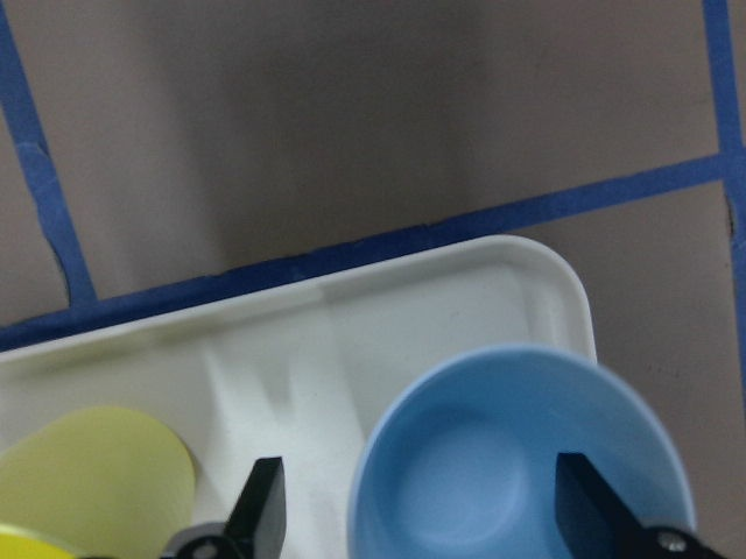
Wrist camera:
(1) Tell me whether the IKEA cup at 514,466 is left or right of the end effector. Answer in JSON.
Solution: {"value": "right"}
